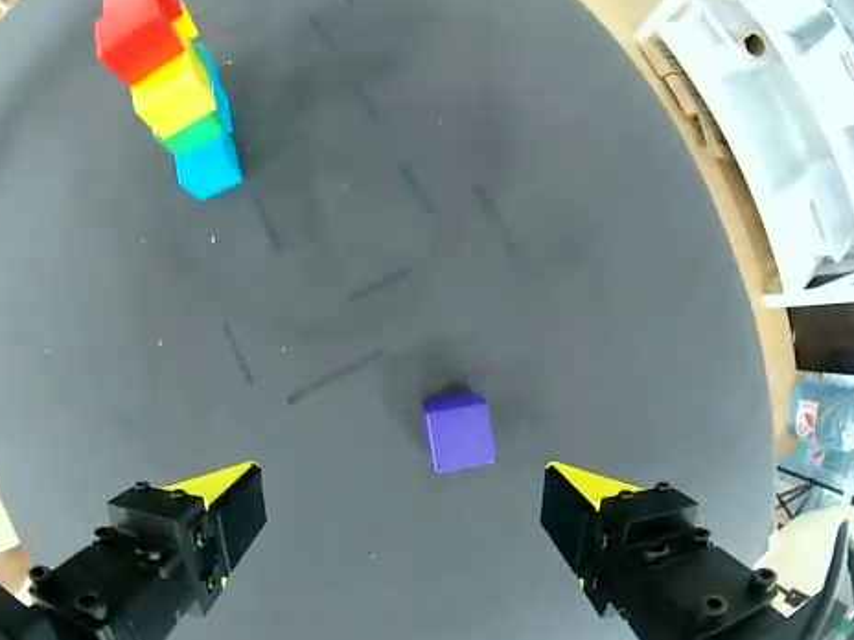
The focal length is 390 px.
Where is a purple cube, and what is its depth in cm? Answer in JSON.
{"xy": [459, 431], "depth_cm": 17.6}
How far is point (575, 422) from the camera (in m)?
0.211
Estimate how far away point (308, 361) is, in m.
0.202
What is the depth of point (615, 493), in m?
0.081
